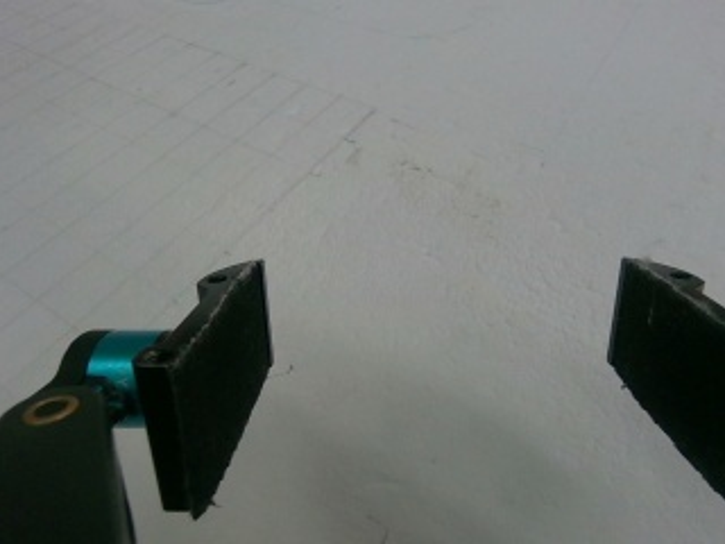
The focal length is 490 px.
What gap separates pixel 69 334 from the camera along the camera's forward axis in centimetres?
15.9

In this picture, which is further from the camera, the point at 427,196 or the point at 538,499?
the point at 427,196

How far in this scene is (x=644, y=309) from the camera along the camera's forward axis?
0.287 ft

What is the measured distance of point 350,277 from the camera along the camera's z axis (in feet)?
0.54

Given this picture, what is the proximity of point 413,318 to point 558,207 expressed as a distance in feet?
0.24

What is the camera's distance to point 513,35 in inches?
9.93

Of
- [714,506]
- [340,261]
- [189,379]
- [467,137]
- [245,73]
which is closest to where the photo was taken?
[189,379]

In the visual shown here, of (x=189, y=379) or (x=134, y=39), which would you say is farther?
(x=134, y=39)

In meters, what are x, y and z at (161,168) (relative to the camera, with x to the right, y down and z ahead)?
(-0.081, -0.042, 0.204)

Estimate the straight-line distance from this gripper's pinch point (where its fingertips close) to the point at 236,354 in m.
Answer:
0.04

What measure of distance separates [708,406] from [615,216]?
0.379 feet

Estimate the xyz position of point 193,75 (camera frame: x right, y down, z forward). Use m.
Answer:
(-0.083, -0.096, 0.245)

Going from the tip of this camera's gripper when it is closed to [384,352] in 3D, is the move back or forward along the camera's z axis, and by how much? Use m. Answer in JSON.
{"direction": "forward", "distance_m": 0.035}

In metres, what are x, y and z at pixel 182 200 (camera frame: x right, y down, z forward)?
(-0.069, -0.027, 0.192)

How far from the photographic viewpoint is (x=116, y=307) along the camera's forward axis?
164 mm

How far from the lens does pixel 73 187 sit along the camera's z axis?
0.660 ft

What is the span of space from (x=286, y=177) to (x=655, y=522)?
16.2 centimetres

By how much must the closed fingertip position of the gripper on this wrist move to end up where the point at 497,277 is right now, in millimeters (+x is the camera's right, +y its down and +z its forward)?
(29, -5, 48)

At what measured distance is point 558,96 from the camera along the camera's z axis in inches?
8.56

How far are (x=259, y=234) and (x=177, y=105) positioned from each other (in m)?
0.10

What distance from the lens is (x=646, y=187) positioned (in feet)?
0.59

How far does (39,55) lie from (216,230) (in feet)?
0.58

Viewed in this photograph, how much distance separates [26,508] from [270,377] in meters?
0.10

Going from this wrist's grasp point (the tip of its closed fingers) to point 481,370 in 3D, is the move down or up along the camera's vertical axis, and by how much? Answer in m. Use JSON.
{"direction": "down", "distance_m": 0.022}

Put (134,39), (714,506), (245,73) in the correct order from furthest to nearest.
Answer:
1. (134,39)
2. (245,73)
3. (714,506)

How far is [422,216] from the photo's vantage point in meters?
0.18

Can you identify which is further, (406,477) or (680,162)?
(680,162)
